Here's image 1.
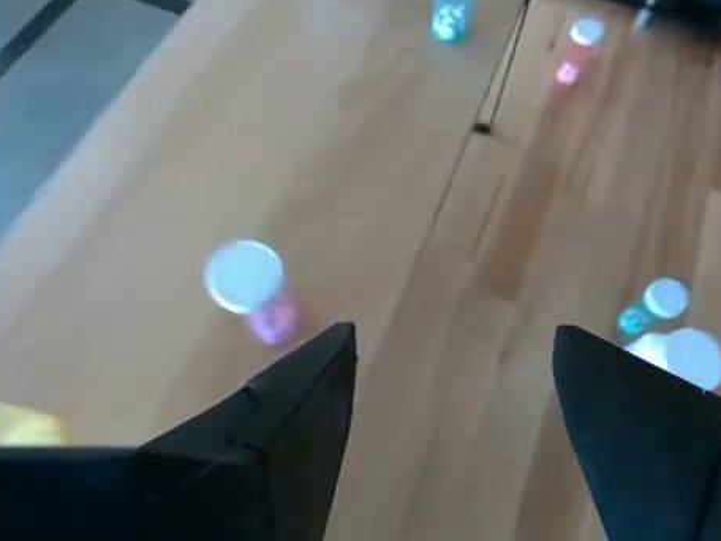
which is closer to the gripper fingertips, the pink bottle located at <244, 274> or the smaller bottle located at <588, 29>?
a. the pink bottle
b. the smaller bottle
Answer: a. the pink bottle
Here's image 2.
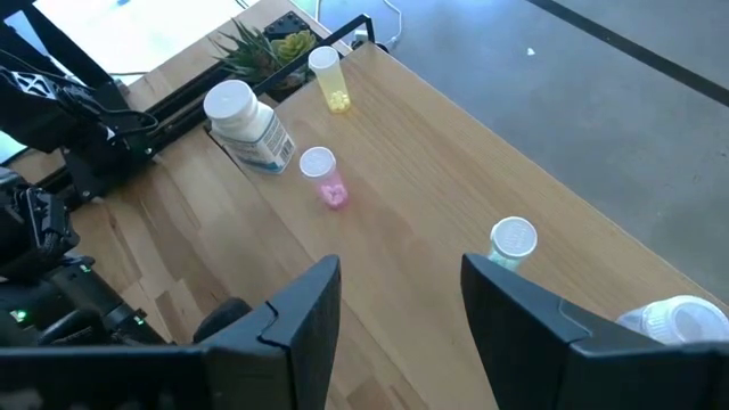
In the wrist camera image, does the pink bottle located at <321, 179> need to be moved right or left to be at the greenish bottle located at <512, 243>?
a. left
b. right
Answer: b. right
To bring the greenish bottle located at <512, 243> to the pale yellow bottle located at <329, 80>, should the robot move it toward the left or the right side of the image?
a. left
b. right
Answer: a. left
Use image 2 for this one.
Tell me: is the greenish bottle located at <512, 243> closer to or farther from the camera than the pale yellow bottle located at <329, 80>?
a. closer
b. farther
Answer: a. closer
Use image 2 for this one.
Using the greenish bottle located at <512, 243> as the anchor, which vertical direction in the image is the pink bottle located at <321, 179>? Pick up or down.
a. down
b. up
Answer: b. up
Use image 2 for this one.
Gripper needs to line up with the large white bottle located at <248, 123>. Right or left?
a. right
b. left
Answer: b. left
